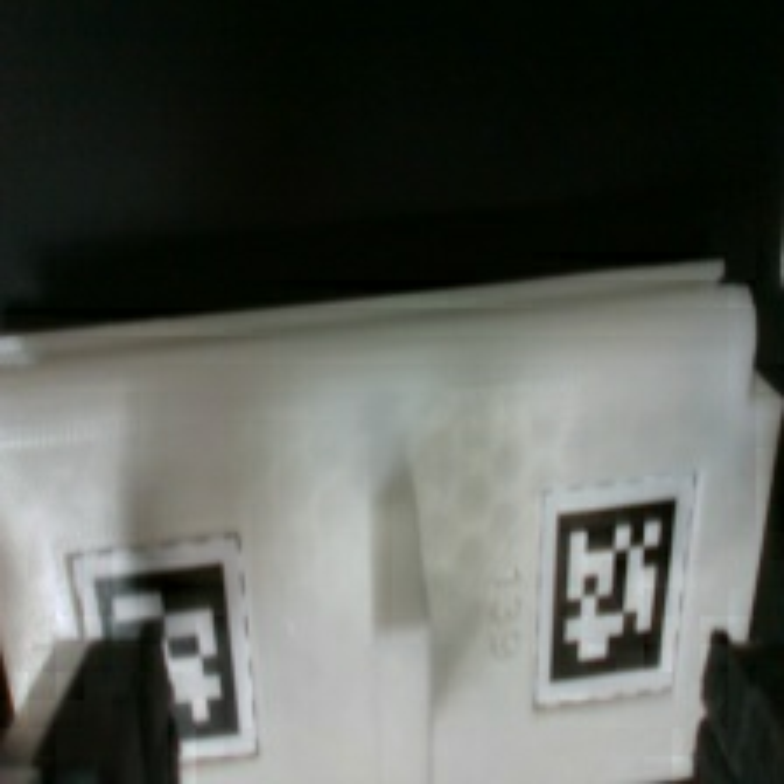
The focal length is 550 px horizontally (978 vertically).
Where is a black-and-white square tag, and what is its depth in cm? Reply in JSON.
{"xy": [614, 558], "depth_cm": 9.1}
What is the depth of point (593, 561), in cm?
9.0
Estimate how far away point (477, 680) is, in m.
0.094
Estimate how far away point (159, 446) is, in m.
0.081
